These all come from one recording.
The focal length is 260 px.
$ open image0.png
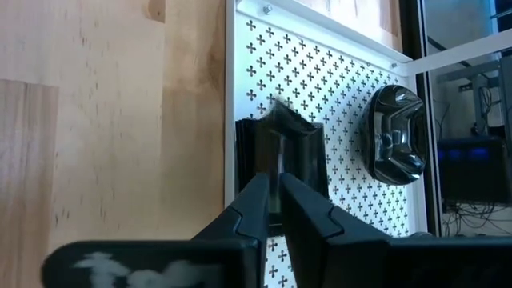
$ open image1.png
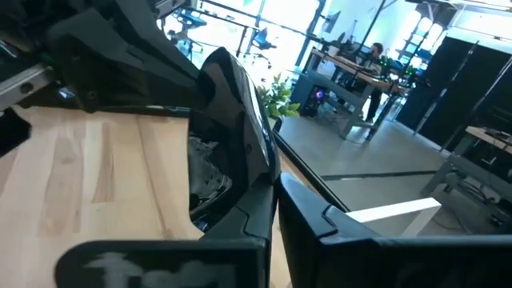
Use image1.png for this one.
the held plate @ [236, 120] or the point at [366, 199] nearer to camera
The held plate @ [236, 120].
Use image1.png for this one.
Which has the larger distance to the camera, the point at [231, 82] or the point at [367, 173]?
The point at [367, 173].
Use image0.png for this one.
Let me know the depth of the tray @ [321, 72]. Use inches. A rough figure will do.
8in.
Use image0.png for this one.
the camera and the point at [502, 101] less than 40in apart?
No.
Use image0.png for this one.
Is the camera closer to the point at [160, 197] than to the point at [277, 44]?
Yes.
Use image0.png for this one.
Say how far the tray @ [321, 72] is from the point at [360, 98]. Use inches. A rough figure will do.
2in.
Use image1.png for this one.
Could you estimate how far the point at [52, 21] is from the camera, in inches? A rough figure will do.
5in.
